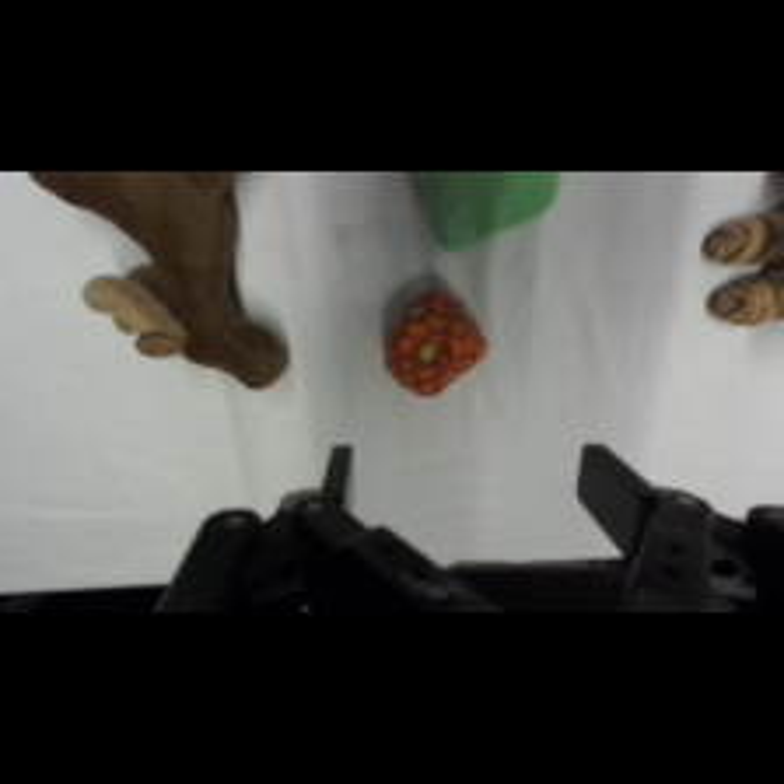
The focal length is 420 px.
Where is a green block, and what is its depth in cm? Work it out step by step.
Location: (463, 208)
Opposite edges: (428, 211), (544, 211)
Size in pixels = 544 - 428 = 116 px
Real size: about 7.2 cm
Distance = focal length * real size / size in pixels = 420 * 7.2 / 116 = 26.1 cm
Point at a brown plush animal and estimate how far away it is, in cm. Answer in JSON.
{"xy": [187, 299], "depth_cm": 25.5}
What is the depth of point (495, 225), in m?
0.26
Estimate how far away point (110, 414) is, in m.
0.34
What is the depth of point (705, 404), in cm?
32.6
